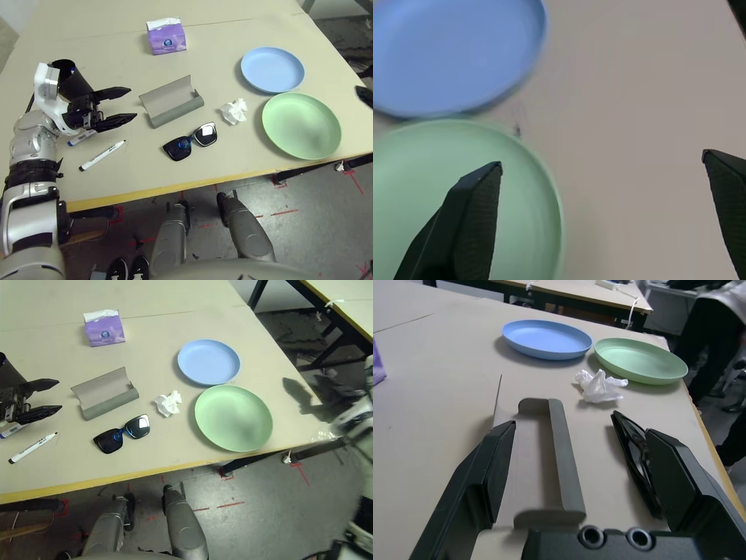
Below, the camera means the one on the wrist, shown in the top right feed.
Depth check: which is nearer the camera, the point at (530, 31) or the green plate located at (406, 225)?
green plate located at (406, 225)
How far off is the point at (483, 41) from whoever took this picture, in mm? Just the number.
349
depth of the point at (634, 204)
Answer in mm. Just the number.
255
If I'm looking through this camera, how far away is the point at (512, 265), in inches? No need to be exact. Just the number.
9
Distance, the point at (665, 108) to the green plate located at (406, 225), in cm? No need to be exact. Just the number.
22
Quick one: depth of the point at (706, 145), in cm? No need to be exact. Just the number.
28
